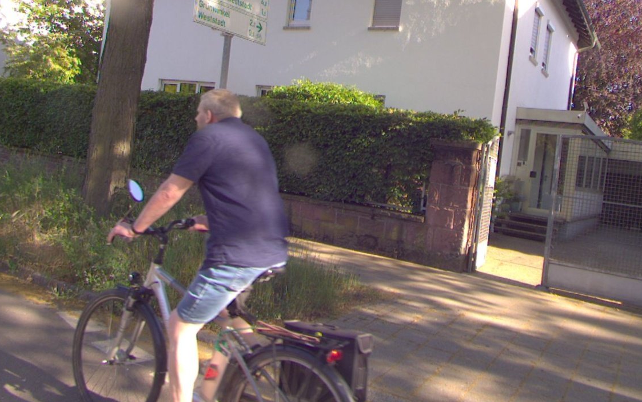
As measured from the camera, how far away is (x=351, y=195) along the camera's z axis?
8751 millimetres

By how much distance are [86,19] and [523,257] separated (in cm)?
1899

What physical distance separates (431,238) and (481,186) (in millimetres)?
1000

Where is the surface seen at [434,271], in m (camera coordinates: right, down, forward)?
(1.59, 0.93, 7.78)

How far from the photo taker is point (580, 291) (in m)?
7.11

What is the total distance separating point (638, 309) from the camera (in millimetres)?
6877

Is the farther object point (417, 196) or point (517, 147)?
point (517, 147)

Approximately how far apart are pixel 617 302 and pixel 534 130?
7.82m

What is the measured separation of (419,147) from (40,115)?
9081mm

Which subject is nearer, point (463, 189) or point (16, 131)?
point (463, 189)

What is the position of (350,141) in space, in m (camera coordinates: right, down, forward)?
(0.47, -0.89, 8.64)

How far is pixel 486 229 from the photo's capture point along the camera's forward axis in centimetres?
852

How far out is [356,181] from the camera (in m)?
8.71

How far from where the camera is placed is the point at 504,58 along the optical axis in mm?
12706

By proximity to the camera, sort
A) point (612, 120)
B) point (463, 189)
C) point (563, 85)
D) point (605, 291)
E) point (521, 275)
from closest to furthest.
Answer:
point (605, 291), point (463, 189), point (521, 275), point (563, 85), point (612, 120)

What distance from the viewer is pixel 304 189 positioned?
8.26ft

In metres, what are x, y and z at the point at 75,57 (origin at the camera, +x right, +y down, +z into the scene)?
(-8.19, -4.66, 19.48)

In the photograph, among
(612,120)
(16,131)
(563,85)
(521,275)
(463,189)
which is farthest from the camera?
(612,120)

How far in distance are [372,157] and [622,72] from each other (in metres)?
39.0

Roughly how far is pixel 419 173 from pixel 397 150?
146cm

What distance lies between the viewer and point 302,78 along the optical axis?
15366 mm

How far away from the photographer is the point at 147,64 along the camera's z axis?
689 centimetres

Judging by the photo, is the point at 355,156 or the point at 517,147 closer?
the point at 355,156
